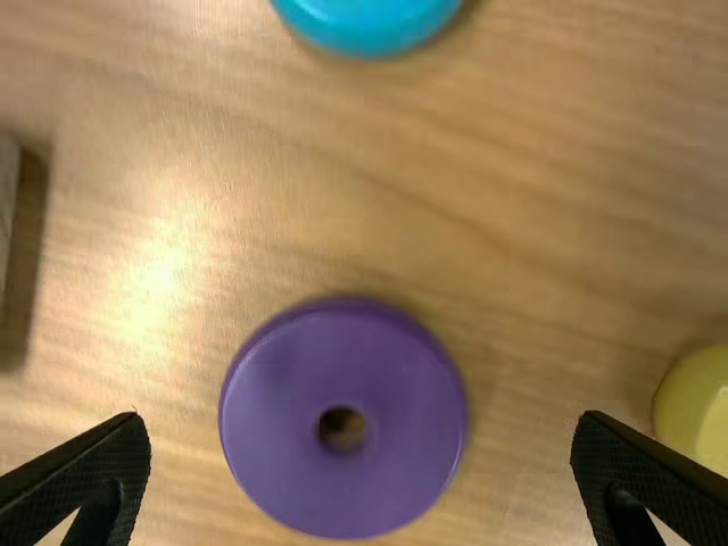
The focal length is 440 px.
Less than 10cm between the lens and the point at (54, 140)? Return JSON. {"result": false}
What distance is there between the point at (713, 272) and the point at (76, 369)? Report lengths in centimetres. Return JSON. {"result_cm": 21.4}
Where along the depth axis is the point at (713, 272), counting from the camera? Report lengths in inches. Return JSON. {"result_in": 5.5}
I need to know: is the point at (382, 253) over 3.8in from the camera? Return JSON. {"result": true}
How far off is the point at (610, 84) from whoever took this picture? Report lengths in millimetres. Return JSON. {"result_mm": 132}
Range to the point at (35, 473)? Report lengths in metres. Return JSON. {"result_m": 0.066}
